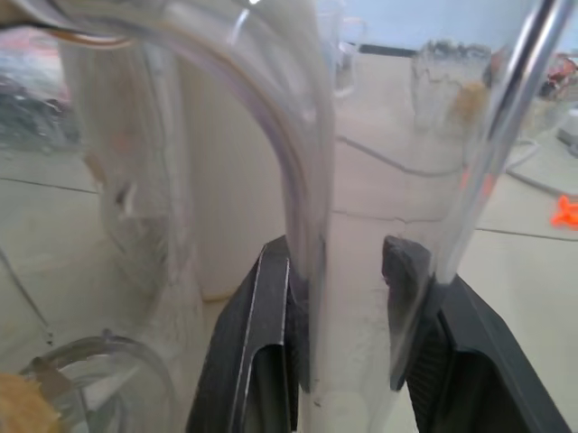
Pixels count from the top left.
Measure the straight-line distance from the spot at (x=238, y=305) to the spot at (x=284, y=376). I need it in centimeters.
About 1.5 cm, straight-line.
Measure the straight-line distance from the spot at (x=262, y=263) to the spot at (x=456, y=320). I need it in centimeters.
About 3.8 cm, straight-line.
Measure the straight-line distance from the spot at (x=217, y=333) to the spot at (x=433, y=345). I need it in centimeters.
About 3.9 cm, straight-line.
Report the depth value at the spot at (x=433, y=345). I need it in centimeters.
About 6.5 cm.
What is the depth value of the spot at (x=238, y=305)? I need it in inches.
Close to 2.6 in.
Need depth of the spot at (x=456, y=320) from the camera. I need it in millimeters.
Close to 64 mm.
